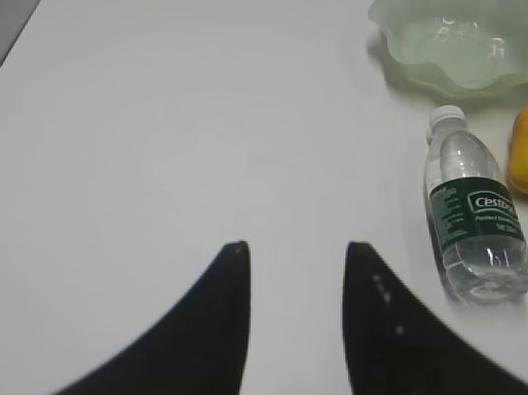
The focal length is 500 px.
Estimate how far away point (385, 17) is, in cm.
57.4
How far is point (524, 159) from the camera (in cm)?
43.0
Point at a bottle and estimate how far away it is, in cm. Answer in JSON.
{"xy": [486, 257], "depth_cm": 35.3}
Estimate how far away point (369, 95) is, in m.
0.53
